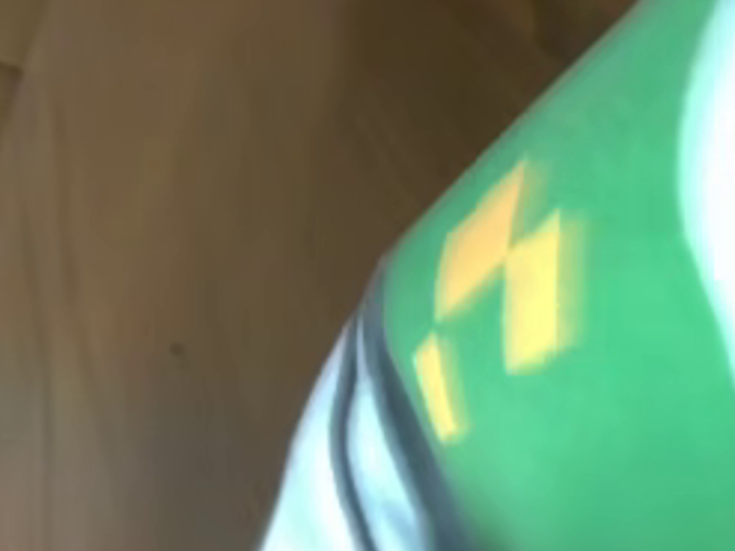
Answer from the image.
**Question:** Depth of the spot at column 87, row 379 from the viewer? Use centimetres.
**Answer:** 32.7 centimeters.

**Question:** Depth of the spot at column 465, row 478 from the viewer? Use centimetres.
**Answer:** 9.7 centimeters.

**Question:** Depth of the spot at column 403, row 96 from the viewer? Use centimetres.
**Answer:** 18.3 centimeters.

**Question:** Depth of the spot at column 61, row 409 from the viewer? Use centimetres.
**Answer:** 35.1 centimeters.

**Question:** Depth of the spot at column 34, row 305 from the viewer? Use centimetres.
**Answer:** 43.1 centimeters.

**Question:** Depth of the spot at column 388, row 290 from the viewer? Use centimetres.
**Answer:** 11.1 centimeters.

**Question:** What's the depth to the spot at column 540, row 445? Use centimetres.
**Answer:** 8.7 centimeters.

